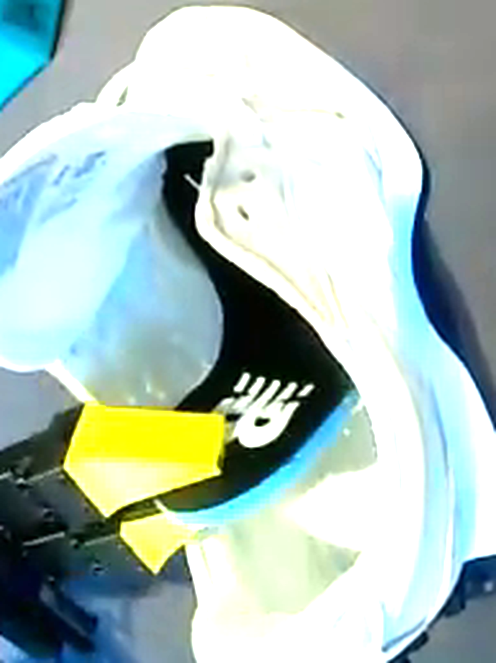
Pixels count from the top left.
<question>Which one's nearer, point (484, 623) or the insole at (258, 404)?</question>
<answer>The insole at (258, 404) is nearer the lens.</answer>
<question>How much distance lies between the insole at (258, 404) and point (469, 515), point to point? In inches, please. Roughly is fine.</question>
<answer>I'd say 3 inches.</answer>
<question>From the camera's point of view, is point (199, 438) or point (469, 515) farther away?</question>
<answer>Point (469, 515), I'd say.</answer>
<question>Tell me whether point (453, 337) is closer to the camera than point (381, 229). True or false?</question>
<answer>False</answer>
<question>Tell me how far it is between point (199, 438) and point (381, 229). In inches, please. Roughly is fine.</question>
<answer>It's about 3 inches.</answer>
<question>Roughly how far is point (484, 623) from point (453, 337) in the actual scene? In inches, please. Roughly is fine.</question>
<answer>roughly 5 inches</answer>
